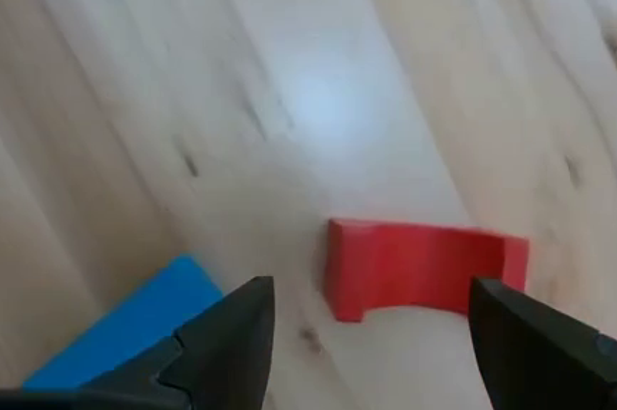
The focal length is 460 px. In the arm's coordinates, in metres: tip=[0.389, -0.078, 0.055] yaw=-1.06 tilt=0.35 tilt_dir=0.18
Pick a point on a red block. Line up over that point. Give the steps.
Red block: pixel (423, 269)
Spot straight below the gripper: (348, 277)
Error right in the picture: about 0.029 m
Error up in the picture: about 0.000 m
Picture right, in the arm's axes = (cos(yaw), sin(yaw)) = (cos(-1.06), sin(-1.06)) = (0.489, -0.872)
Picture up, in the arm's axes = (-sin(yaw), cos(yaw)) = (0.872, 0.489)
Move = error right * picture right + error up * picture up = 0.029 * (0.489, -0.872) + 0.000 * (0.872, 0.489) = (0.014, -0.025) m
Goal = tip + move = (0.389, -0.078) + (0.014, -0.025) = (0.403, -0.103) m
Length of the move = sqrt(0.014^2 + (-0.025)^2) = 0.029 m
Already lined up (within 0.02 m)? 0.029 >= 0.02, so no
